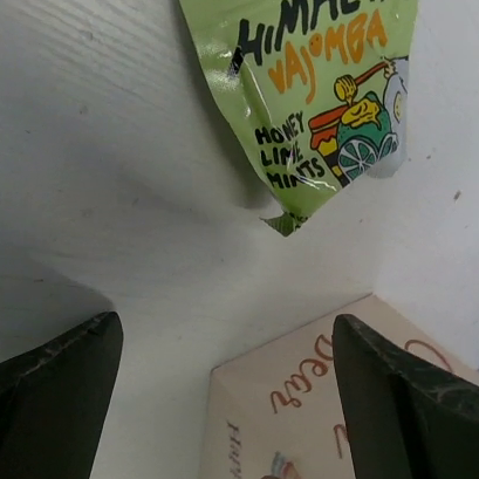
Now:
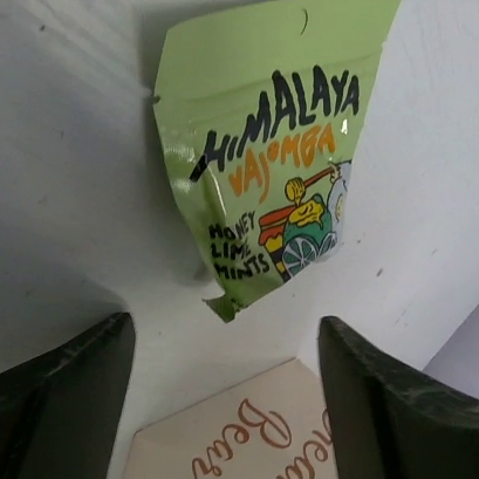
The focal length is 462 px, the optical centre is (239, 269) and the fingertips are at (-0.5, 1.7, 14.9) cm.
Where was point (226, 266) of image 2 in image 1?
[278, 173]
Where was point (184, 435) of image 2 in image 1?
[261, 370]
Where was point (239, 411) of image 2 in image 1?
[316, 346]
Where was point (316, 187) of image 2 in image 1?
[369, 85]
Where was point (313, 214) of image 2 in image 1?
[368, 114]
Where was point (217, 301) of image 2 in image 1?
[277, 219]
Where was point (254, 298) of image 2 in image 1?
[313, 207]
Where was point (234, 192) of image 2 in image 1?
[277, 89]
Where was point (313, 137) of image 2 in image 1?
[360, 28]
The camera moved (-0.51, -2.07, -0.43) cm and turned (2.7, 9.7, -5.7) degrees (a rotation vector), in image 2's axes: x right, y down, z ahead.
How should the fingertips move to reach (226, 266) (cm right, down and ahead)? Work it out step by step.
Same point in image 1: (278, 173)
Lens distortion: small
Without the rotation = (278, 173) rotated by (-2.7, -9.7, 5.7) degrees = (208, 196)
Parallax in y = 196 - 266 = -70 px
Pixels from centre = 196 - 269 = -73 px
Depth = (focal length * move down - pixels from centre * move ahead) / parallax = (462 * (-2.07) - (-73) * (-0.43)) / (-70) = (-956.34 - 31.39) / (-70) = -987.73 / (-70) = 14.1 cm
Right of the camera = (x - centre x) * depth / focal length = (226 - 239) * 14.1 / 462 = -0.4 cm
Down from the camera = (y - centre y) * depth / focal length = (266 - 269) * 14.1 / 462 = -0.1 cm
From the fingertips = (right, down, depth) - fingertips = (-0.4, -0.1, 14.1) - (-0.5, 1.7, 14.9) = (0.1, -1.8, -0.8) cm
Between the fingers? maybe
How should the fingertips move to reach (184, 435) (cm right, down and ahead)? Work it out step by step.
Same point in image 1: (261, 370)
Lens distortion: small
Without the rotation = (261, 370) rotated by (-2.7, -9.7, 5.7) degrees = (171, 392)
Parallax in y = 392 - 435 = -43 px
Pixels from centre = 392 - 269 = 123 px
Depth = (focal length * move down - pixels from centre * move ahead) / parallax = (462 * (-2.07) - 123 * (-0.43)) / (-43) = (-956.34 - (-52.89)) / (-43) = -903.45 / (-43) = 21.0 cm
Right of the camera = (x - centre x) * depth / focal length = (184 - 239) * 21.0 / 462 = -2.5 cm
Down from the camera = (y - centre y) * depth / focal length = (435 - 269) * 21.0 / 462 = 7.5 cm
From the fingertips = (right, down, depth) - fingertips = (-2.5, 7.5, 21.0) - (-0.5, 1.7, 14.9) = (-2.0, 5.8, 6.1) cm
Between the fingers? no
